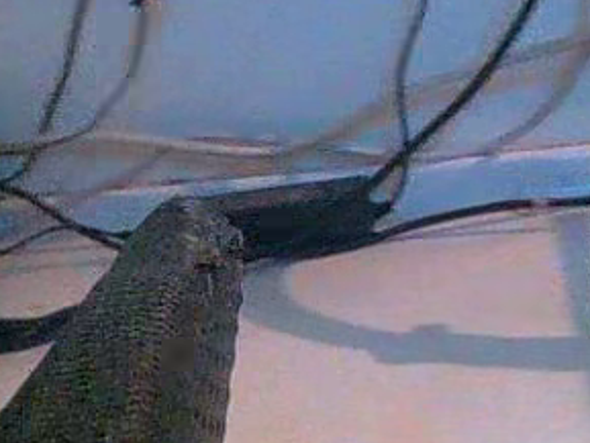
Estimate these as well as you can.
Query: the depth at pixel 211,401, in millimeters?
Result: 87 millimeters
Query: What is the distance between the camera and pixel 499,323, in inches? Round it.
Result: 15 inches
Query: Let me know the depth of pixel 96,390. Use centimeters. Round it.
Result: 7 centimeters
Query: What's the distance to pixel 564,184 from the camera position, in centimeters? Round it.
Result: 51 centimeters
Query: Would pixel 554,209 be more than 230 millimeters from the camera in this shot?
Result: Yes
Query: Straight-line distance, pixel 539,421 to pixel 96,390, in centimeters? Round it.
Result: 25 centimeters
